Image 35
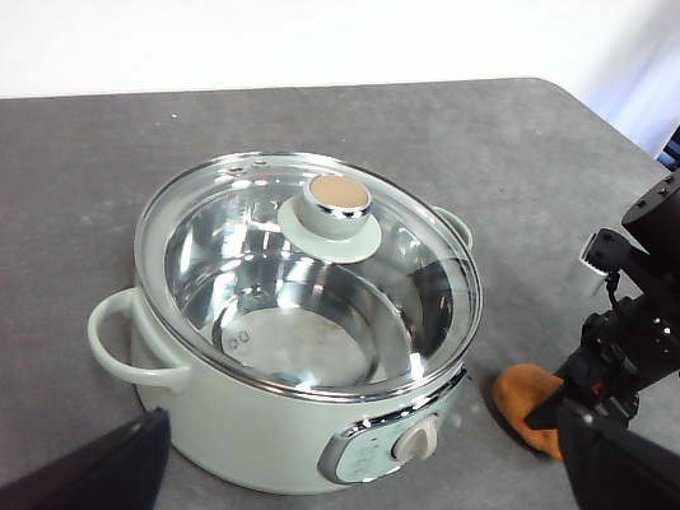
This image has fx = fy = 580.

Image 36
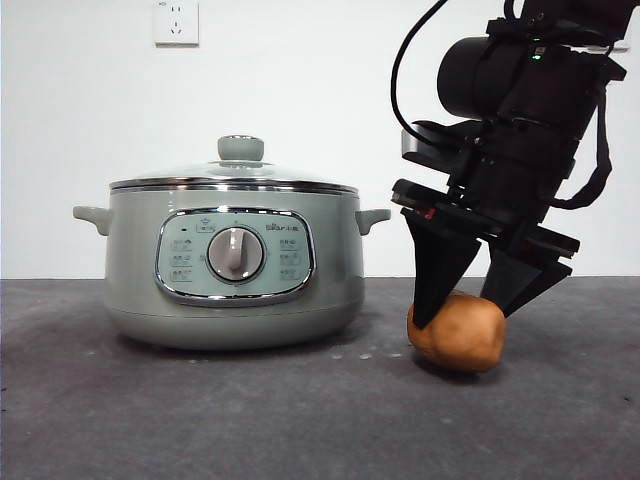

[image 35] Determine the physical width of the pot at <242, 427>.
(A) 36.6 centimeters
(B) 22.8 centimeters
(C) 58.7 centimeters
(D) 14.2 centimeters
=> B
